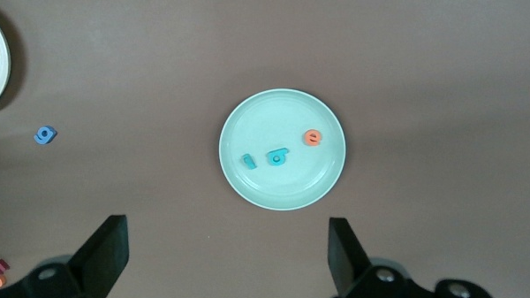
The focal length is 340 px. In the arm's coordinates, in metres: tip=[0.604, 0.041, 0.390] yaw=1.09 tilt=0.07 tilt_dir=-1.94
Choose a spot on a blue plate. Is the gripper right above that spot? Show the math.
Blue plate: at (282, 169)
Going straight down, the gripper lands at: (261, 108)
Error right in the picture ≈ 0.033 m
Error up in the picture ≈ -0.102 m
Picture right, in the arm's axes = (cos(yaw), sin(yaw)) = (cos(1.09), sin(1.09)) = (0.462, 0.887)
Picture up, in the arm's axes = (-sin(yaw), cos(yaw)) = (-0.887, 0.462)
Move = error right × picture right + error up × picture up = 0.033 × (0.462, 0.887) + (-0.102) × (-0.887, 0.462) = (0.106, -0.018) m
Goal = tip + move = (0.604, 0.041) + (0.106, -0.018) = (0.710, 0.023) m
Distance to move = √(0.106² + (-0.018)²) = 0.108 m
Lined up (within 0.02 m)? 0.108 ≥ 0.02, so no
